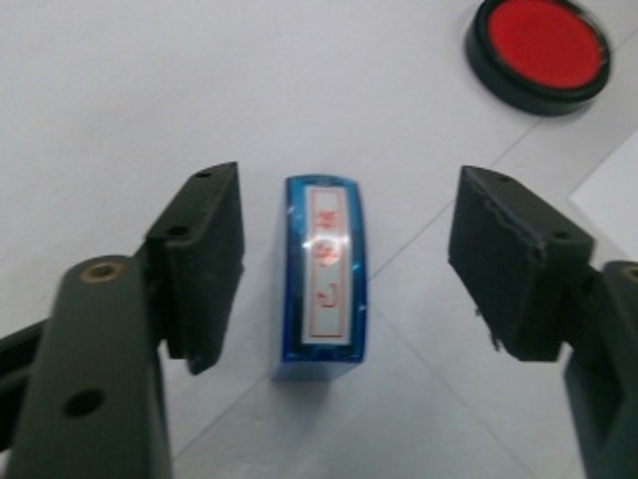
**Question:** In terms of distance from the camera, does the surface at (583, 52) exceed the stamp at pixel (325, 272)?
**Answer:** yes

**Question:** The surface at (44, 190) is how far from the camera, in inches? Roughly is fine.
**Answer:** The surface at (44, 190) is at a depth of 6 inches.

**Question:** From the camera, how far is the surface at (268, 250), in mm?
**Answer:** The camera sees the surface at (268, 250) at a depth of 158 millimeters.

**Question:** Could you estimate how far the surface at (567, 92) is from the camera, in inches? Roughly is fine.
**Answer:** The range from the camera to the surface at (567, 92) is 8 inches.

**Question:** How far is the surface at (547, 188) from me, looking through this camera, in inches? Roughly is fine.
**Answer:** In this image, the depth of the surface at (547, 188) is roughly 7 inches.

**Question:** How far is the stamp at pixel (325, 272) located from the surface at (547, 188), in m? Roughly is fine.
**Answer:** The surface at (547, 188) lies at a distance from the stamp at pixel (325, 272) of about 0.13 meters.

